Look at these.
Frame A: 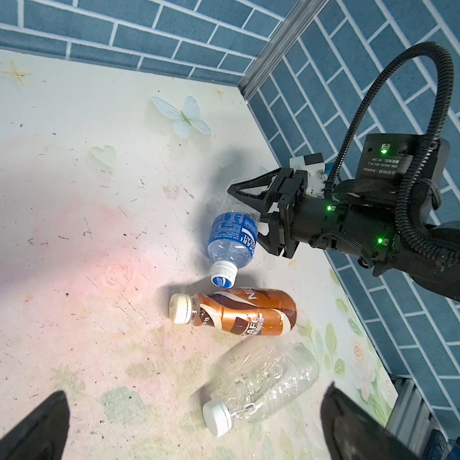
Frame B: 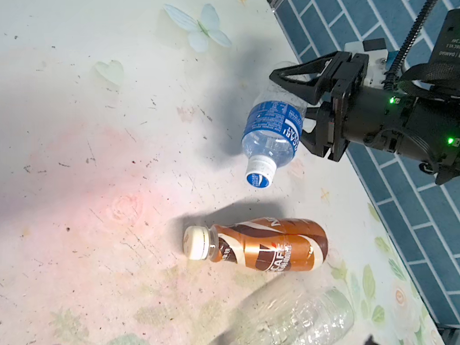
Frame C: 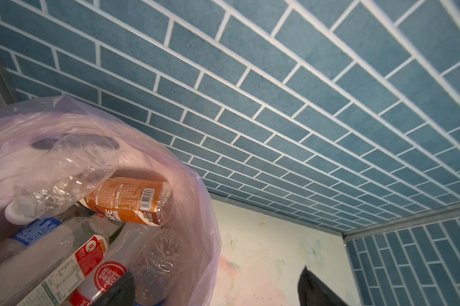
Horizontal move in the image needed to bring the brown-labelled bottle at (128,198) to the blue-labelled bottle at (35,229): left.
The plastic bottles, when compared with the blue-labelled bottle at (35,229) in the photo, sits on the right.
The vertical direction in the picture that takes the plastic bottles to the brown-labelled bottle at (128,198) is up.
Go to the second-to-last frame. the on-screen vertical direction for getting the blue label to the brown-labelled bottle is down
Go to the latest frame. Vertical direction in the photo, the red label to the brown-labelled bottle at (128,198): up.
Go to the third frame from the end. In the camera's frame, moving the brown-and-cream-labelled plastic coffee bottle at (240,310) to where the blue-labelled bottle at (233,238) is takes 0.7 cm to the left, 8.2 cm up and 1.7 cm forward.
